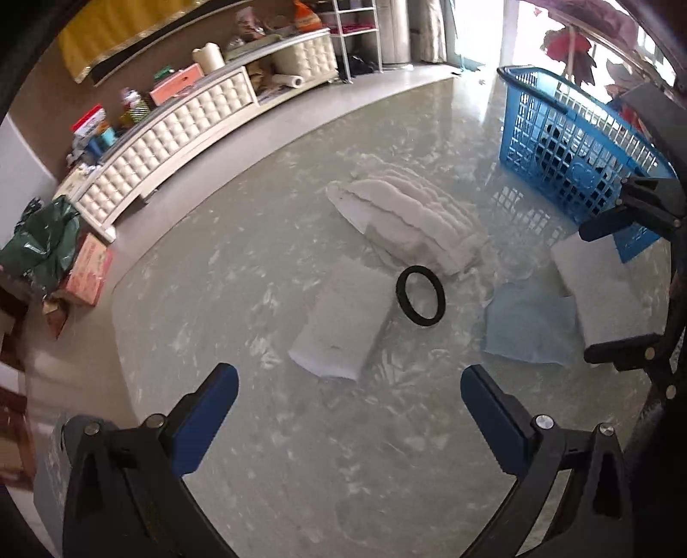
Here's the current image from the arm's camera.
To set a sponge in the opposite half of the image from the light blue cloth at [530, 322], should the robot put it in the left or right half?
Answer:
left
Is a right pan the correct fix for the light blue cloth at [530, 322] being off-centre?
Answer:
yes
